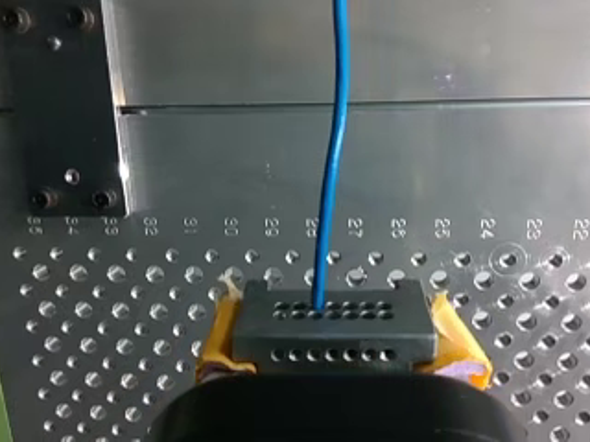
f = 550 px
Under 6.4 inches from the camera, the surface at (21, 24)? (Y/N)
N
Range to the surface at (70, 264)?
11.3 inches
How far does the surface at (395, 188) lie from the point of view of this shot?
9.9 inches
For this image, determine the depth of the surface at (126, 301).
11.3 inches
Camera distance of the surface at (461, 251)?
9.9 inches
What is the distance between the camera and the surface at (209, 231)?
10.6 inches
